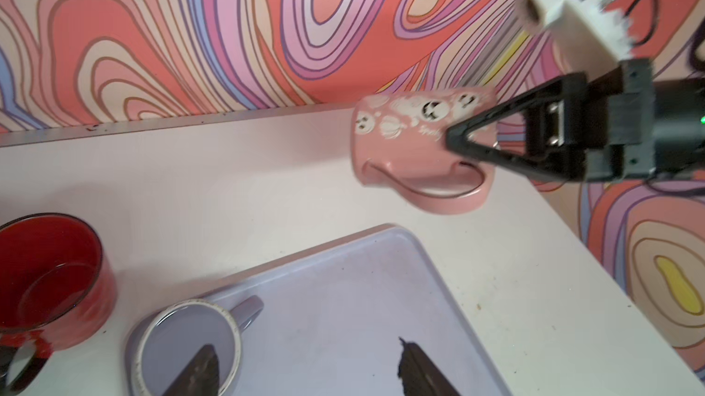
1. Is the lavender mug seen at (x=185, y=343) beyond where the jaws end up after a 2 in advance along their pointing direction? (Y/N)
Y
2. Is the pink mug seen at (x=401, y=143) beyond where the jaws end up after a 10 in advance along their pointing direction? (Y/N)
N
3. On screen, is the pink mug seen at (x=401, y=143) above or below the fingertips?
The pink mug seen at (x=401, y=143) appears above the fingertips in the image.
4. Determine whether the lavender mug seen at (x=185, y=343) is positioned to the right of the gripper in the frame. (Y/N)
N
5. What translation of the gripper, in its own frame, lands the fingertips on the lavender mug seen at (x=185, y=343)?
Move 3.7 in to the left, 4.6 in down and 4.0 in forward.
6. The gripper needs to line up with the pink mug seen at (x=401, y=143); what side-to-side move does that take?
Close to 3.1 in to the right.
